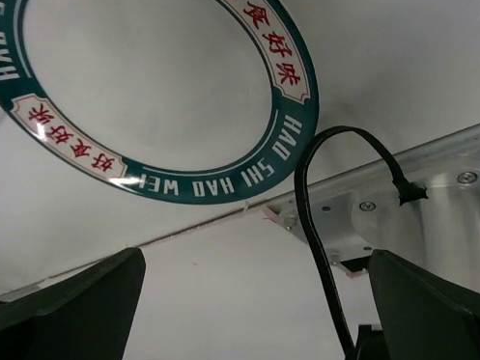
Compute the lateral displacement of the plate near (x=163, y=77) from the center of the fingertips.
4.7 centimeters left.
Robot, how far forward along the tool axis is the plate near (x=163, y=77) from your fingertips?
Around 9.8 centimeters.
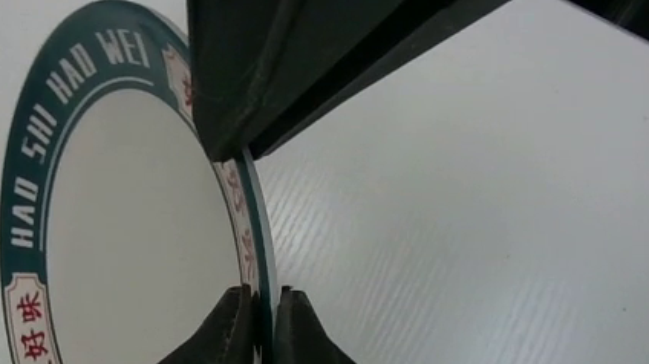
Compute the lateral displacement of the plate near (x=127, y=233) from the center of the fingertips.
5.0 centimeters left.
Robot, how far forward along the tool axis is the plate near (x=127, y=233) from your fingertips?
Around 4.9 centimeters.
